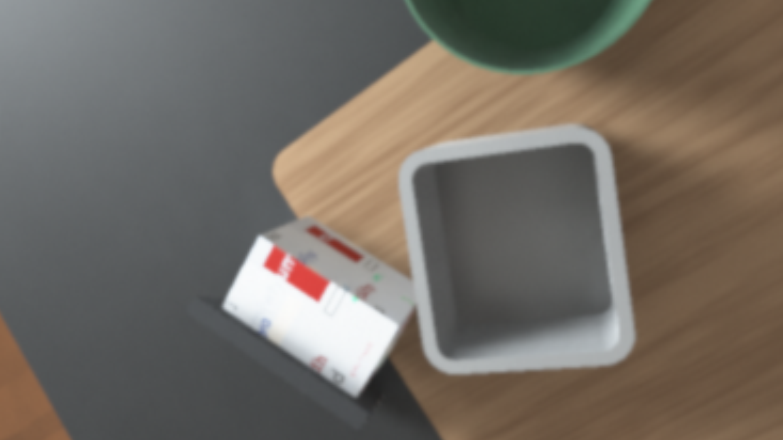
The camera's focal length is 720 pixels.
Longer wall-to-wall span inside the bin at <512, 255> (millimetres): 79
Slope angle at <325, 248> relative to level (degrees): 90
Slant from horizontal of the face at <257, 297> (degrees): 0
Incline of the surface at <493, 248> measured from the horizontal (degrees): 0
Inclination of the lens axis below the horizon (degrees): 73
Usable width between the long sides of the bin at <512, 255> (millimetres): 69
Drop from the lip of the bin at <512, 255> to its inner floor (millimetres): 48
